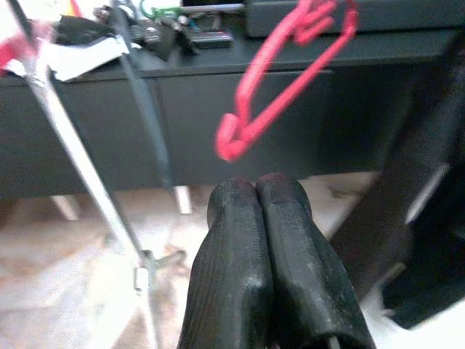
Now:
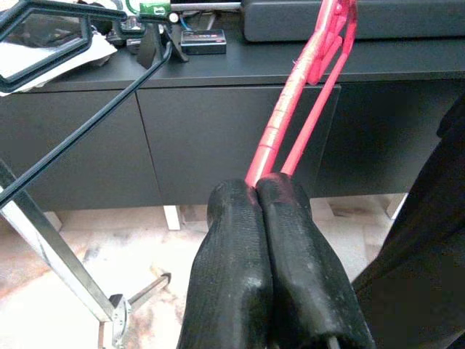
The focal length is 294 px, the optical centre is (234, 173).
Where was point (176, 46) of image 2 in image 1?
[187, 41]
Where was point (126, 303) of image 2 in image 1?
[152, 260]
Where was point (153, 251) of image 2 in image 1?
[168, 232]
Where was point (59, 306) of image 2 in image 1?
[85, 281]
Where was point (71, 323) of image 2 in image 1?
[97, 295]
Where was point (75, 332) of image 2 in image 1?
[101, 302]
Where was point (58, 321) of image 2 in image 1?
[85, 294]
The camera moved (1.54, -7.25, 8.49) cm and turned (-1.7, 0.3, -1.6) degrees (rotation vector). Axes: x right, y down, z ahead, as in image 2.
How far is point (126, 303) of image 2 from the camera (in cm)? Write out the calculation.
Match in image 1: (152, 260)
Lens distortion: small
Without the rotation = (152, 260) rotated by (1.7, -0.3, 1.6) degrees = (149, 248)
Parallax in y = 248 − 303 = -55 px
Pixels from centre = 248 − 173 = 75 px
Depth = (focal length × move down − pixels from centre × move ahead) / parallax = (294 × (-7.25) − 75 × 8.49) / (-55) = (-2131.5 − 636.75) / (-55) = -2768.25 / (-55) = 50.3 cm
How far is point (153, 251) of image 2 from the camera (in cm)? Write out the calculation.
Match in image 1: (168, 232)
Lens distortion: small
Without the rotation = (168, 232) rotated by (1.7, -0.3, 1.6) degrees = (165, 221)
Parallax in y = 221 − 251 = -30 px
Pixels from centre = 221 − 173 = 48 px
Depth = (focal length × move down − pixels from centre × move ahead) / parallax = (294 × (-7.25) − 48 × 8.49) / (-30) = (-2131.5 − 407.52) / (-30) = -2539.02 / (-30) = 84.6 cm
